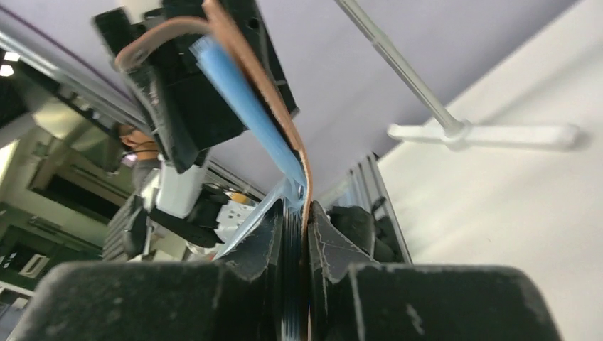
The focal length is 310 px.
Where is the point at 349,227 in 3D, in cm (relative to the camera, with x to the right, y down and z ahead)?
(7.6, 8.6, 47.4)

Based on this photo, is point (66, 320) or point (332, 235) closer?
point (66, 320)

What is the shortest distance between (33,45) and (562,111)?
0.951 metres

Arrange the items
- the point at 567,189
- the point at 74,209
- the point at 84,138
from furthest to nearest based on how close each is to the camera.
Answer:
the point at 74,209 > the point at 84,138 > the point at 567,189

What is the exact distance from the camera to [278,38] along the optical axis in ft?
2.022

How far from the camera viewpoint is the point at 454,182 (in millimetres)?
534

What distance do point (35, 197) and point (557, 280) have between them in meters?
6.289

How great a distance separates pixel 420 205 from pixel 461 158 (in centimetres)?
11.1

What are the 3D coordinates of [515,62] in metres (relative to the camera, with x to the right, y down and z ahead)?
(0.405, -0.205, 0.574)

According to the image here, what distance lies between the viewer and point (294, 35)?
0.612 m

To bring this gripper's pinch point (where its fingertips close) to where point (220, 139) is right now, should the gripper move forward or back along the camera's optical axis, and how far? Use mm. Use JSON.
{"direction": "forward", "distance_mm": 71}

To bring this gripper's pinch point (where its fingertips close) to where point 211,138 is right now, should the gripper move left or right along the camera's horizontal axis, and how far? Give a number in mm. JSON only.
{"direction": "left", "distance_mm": 61}

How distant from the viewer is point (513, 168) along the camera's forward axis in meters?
0.463

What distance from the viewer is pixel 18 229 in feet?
15.993

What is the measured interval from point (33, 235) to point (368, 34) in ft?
21.146

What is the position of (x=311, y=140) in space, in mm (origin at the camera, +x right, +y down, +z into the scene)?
(29, -78, 764)

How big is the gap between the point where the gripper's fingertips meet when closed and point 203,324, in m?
0.115

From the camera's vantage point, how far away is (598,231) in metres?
0.345

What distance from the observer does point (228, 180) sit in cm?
82.1

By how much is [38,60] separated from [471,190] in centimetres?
85.5

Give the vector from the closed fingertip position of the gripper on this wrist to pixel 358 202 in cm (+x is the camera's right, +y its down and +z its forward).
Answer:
(13.8, 5.6, 56.4)

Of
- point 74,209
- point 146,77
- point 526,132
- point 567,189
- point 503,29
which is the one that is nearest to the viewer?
point 146,77

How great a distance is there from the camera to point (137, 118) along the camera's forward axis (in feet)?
2.280

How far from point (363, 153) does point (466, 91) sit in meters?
0.265

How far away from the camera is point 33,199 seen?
478.9cm

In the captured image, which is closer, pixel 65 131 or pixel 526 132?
pixel 526 132

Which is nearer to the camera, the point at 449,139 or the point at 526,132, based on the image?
the point at 526,132
